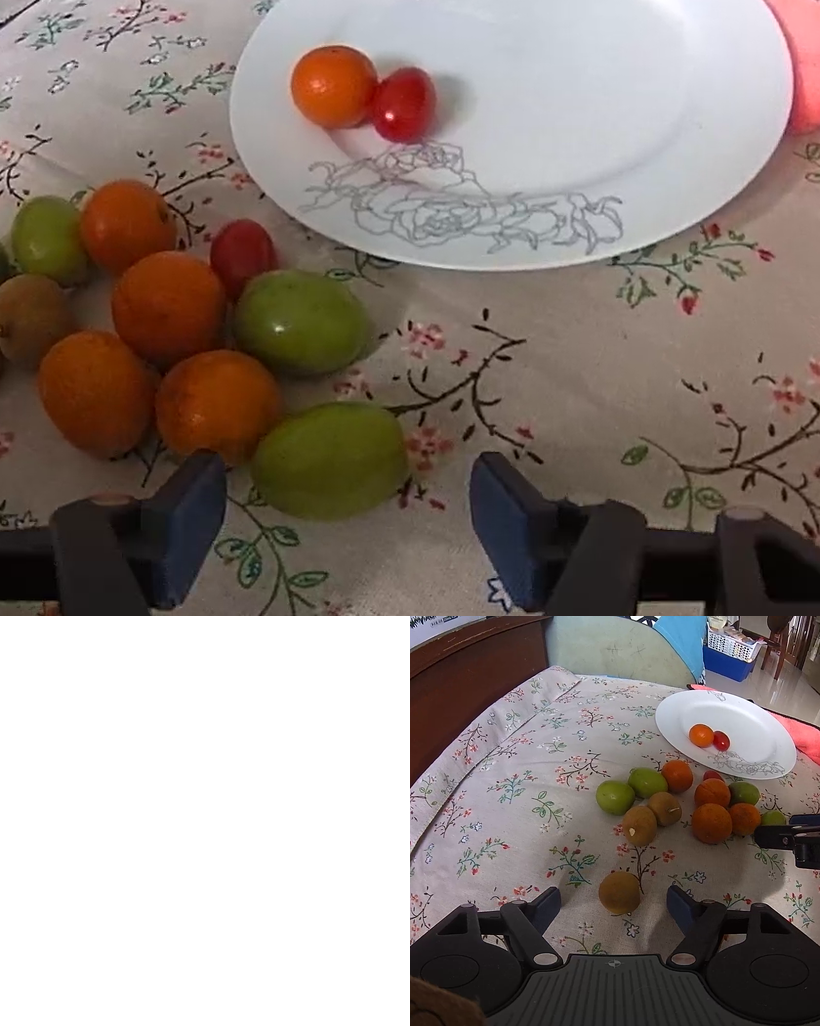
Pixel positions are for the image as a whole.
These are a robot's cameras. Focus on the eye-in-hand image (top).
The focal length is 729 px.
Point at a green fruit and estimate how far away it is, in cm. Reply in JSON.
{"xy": [331, 461], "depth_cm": 16.2}
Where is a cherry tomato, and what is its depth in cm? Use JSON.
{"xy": [404, 104], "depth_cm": 23.3}
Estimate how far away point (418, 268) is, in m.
0.215
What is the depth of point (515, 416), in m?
0.181
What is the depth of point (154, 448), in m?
0.195
